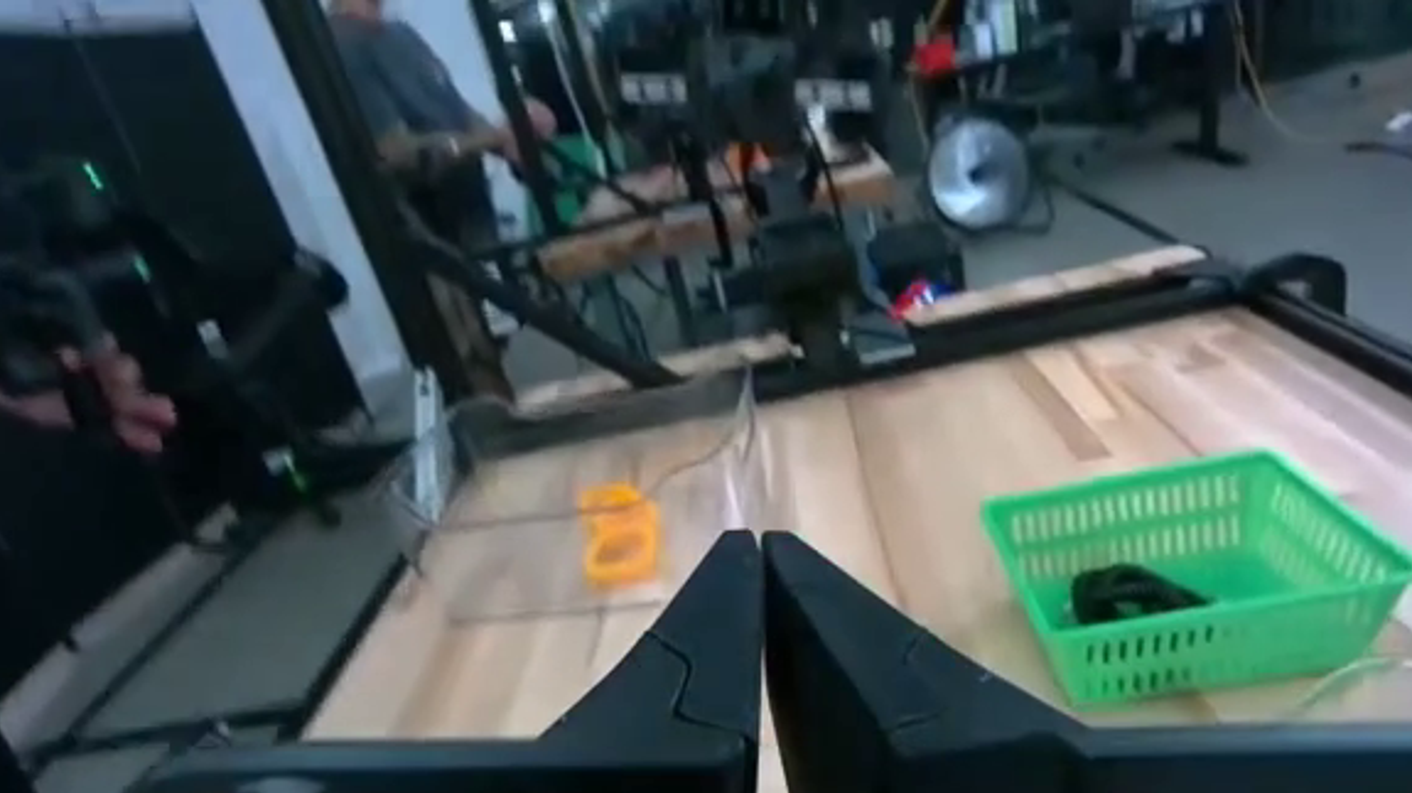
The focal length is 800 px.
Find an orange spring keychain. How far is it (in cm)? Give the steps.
Position in the image: (620, 516)
Edge pixels: (590, 538), (658, 532)
Size in pixels = √((658 - 590)² + (538 - 532)²) = 68 px
True size ≈ 5.3 cm
Distance from the camera = focal length · true size / size in pixels = 800 · 5.3 / 68 = 62.4 cm
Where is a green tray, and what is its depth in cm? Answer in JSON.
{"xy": [1226, 519], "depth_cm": 41.8}
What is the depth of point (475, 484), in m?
0.750
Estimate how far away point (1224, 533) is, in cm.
42.0
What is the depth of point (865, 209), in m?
1.523
